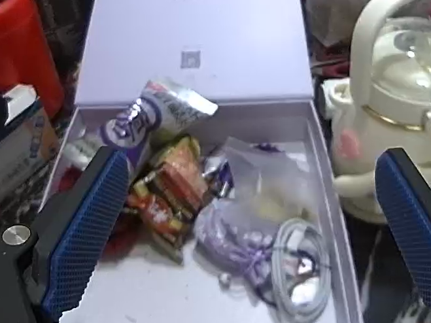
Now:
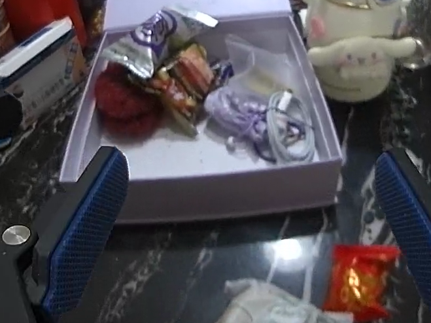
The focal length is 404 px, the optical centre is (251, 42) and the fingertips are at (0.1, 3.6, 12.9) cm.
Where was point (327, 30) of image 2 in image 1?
[363, 152]
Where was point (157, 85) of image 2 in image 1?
[133, 203]
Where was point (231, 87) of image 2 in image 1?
[229, 212]
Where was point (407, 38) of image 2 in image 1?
out of view
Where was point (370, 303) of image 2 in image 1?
out of view
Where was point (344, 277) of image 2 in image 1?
out of view
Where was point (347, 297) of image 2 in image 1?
out of view
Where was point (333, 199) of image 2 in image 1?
out of view
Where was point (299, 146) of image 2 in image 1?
[311, 286]
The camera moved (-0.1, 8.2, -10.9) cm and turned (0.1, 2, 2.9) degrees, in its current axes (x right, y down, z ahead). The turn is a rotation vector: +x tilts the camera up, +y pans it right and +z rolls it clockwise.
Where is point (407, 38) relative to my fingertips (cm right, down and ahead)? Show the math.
In image 1: out of view, so can't triangulate
Depth by eye ≈ 35.2 cm
Right of the camera ≈ 14.3 cm
Down from the camera ≈ -0.3 cm
Offset = (right, down, depth) - fingertips = (14.3, -0.3, 35.2) - (0.1, 3.6, 12.9) = (14.2, -3.9, 22.3) cm
Between the fingers? no
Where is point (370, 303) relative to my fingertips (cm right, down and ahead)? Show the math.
In image 1: out of view, so can't triangulate
Depth by eye ≈ 21.6 cm
Right of the camera ≈ 7.8 cm
Down from the camera ≈ 17.1 cm
Offset = (right, down, depth) - fingertips = (7.8, 17.1, 21.6) - (0.1, 3.6, 12.9) = (7.7, 13.5, 8.7) cm
Between the fingers? no
